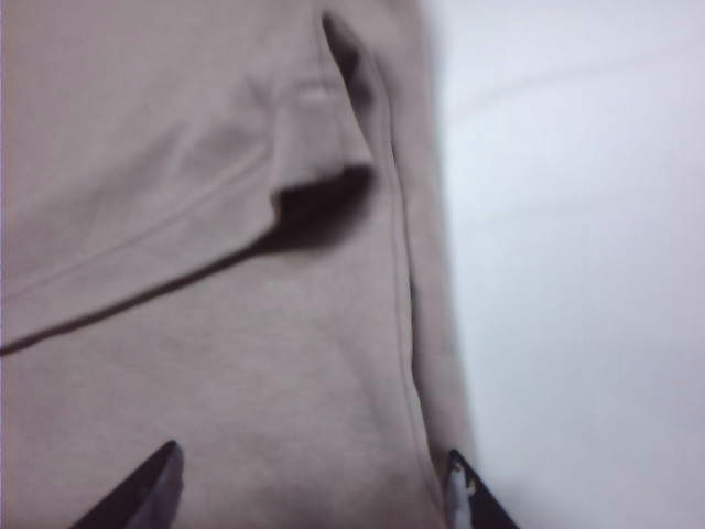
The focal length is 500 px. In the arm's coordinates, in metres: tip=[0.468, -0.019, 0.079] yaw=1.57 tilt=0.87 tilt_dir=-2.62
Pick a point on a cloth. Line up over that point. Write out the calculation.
Cloth: at (221, 332)
Going straight down, the gripper lands at: (392, 434)
Offset right in the image ≈ -0.061 m
Offset up in the image ≈ 0.025 m
Image right, in the arm's axes = (cos(yaw), sin(yaw)) = (cos(1.57), sin(1.57)) = (0.001, 1.000)
Image up, in the arm's axes = (-sin(yaw), cos(yaw)) = (-1.000, 0.001)
Move = offset right * image right + offset up * image up = -0.061 * (0.001, 1.000) + 0.025 * (-1.000, 0.001) = (-0.025, -0.061) m
Target = tip + move = (0.468, -0.019) + (-0.025, -0.061) = (0.443, -0.080) m
Distance to move = sqrt((-0.025)^2 + (-0.061)^2) = 0.066 m
Lined up before the move (within 0.02 m)? 0.066 >= 0.02, so no
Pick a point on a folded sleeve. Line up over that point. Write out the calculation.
Folded sleeve: at (314, 153)
Going straight down, the gripper lands at: (392, 434)
Offset right in the image ≈ -0.016 m
Offset up in the image ≈ 0.070 m
Image right, in the arm's axes = (cos(yaw), sin(yaw)) = (cos(1.57), sin(1.57)) = (0.001, 1.000)
Image up, in the arm's axes = (-sin(yaw), cos(yaw)) = (-1.000, 0.001)
Move = offset right * image right + offset up * image up = -0.016 * (0.001, 1.000) + 0.070 * (-1.000, 0.001) = (-0.070, -0.016) m
Target = tip + move = (0.468, -0.019) + (-0.070, -0.016) = (0.398, -0.035) m
Distance to move = sqrt((-0.070)^2 + (-0.016)^2) = 0.072 m
Lined up before the move (within 0.02 m)? 0.072 >= 0.02, so no
